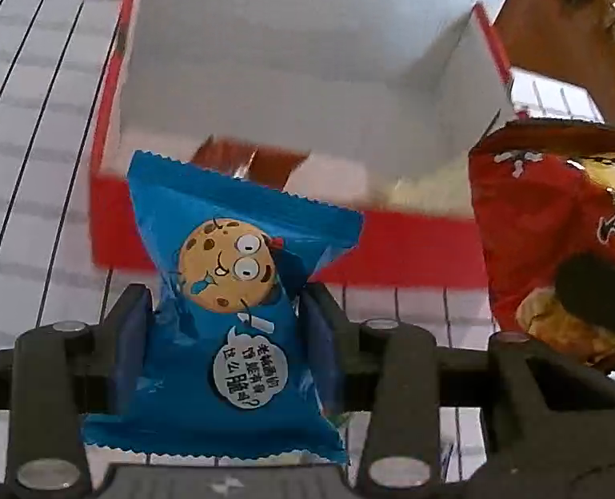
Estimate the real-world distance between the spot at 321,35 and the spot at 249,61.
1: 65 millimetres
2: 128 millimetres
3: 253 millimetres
1
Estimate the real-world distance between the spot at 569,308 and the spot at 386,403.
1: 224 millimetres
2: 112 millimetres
2
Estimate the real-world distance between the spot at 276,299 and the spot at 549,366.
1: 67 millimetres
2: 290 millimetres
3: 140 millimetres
1
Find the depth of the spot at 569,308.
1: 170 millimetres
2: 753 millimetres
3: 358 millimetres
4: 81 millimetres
1
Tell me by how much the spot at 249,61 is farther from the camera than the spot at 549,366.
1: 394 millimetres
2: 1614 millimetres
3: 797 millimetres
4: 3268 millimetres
1
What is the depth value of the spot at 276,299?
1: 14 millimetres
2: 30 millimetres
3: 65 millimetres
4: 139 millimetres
4
